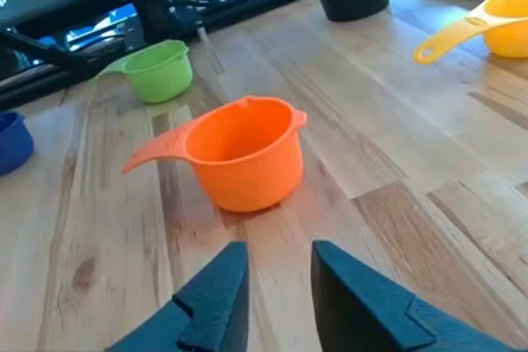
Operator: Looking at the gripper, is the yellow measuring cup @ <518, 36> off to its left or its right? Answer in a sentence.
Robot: In this image, the yellow measuring cup @ <518, 36> sits on the gripper's right.
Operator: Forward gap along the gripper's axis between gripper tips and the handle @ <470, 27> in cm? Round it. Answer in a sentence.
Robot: Ignoring sideways offset, the handle @ <470, 27> is ahead of the fingertips along the gripper's pointing direction by 31 cm.
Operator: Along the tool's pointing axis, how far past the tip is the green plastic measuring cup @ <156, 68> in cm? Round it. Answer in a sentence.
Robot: Along the gripper's pointing direction, the green plastic measuring cup @ <156, 68> lies ahead of the fingertips by 43 cm.
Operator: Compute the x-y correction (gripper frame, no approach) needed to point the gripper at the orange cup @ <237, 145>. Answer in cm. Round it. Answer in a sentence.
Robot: The sideways and vertical offset from the gripper's axis to the orange cup @ <237, 145> is 1 cm left and 5 cm down.
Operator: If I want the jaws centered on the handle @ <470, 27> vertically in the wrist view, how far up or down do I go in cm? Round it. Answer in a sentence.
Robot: Relative to where the jaws point in the wrist view, the handle @ <470, 27> is 5 cm up.
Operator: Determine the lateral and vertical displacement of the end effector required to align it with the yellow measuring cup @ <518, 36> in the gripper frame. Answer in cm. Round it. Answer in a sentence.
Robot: Aligning the claw with the yellow measuring cup @ <518, 36> in the end effector's frame takes 22 cm right and 4 cm up.
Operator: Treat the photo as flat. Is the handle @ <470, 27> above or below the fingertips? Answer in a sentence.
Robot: The handle @ <470, 27> appears above the fingertips in the photo.
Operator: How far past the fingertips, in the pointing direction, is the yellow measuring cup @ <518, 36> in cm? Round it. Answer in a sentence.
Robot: Projected onto the approach axis, the distance from the fingertips to the yellow measuring cup @ <518, 36> comes to 29 cm.
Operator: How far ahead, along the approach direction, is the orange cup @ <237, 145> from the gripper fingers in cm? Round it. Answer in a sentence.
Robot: Ignoring sideways offset, the orange cup @ <237, 145> is ahead of the fingertips along the gripper's pointing direction by 26 cm.
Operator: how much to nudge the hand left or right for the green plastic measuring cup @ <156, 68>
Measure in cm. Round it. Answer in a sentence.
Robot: With respect to the gripper tips, the lateral displacement of the green plastic measuring cup @ <156, 68> is 11 cm left.
